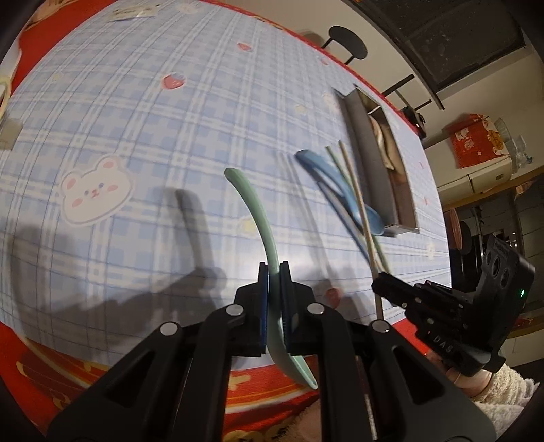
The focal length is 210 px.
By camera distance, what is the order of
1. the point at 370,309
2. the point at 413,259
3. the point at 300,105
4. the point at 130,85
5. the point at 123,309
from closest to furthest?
1. the point at 123,309
2. the point at 130,85
3. the point at 370,309
4. the point at 300,105
5. the point at 413,259

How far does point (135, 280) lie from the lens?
12.0 cm

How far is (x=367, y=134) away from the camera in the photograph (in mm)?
300

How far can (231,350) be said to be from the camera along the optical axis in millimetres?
65

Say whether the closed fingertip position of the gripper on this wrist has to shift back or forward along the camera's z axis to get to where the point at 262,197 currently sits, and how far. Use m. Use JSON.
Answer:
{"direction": "forward", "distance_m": 0.064}

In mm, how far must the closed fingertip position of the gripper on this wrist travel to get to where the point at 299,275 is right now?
70

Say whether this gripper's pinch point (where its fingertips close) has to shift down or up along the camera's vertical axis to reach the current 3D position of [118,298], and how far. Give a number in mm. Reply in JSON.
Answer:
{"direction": "down", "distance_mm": 21}

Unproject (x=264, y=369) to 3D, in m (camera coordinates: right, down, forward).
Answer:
(-0.007, 0.131, 0.148)

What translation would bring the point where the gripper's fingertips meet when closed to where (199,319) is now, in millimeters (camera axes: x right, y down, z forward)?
(-54, 40, 6)

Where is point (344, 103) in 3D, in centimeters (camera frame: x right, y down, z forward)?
(14.2, -22.5, 35.0)

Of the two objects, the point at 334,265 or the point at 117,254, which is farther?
the point at 334,265

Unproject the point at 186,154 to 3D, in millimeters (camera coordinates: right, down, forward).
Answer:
(-74, -55, 165)

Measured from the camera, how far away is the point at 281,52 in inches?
11.75

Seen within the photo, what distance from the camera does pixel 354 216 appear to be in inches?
9.55

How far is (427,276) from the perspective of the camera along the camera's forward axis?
0.366 meters

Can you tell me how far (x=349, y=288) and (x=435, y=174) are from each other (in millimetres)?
1977

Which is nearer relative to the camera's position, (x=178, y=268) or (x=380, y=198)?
(x=178, y=268)

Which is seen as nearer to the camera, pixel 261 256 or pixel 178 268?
pixel 178 268

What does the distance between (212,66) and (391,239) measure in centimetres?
36.3

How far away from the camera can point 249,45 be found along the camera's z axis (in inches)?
10.18

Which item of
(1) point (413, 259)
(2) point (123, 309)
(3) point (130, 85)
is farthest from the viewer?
(1) point (413, 259)

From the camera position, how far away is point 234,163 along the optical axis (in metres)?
0.188

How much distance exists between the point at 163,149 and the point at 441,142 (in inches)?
88.66

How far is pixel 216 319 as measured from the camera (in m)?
0.070

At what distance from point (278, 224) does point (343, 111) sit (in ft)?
0.920

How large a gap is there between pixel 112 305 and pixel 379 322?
160mm

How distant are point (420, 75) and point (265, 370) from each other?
1810mm
